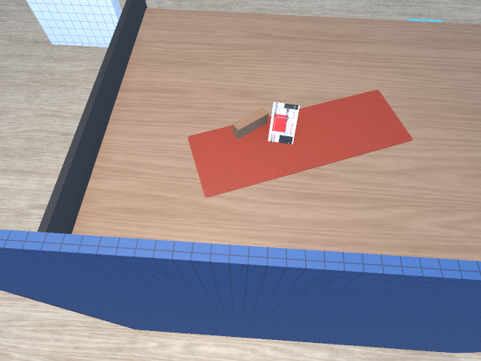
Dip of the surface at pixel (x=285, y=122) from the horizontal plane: 54 deg
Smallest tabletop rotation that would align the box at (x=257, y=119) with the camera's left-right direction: 35 deg
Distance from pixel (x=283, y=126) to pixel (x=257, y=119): 0.082 metres
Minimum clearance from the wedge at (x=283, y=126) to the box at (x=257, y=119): 0.009 metres
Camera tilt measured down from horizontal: 61 deg
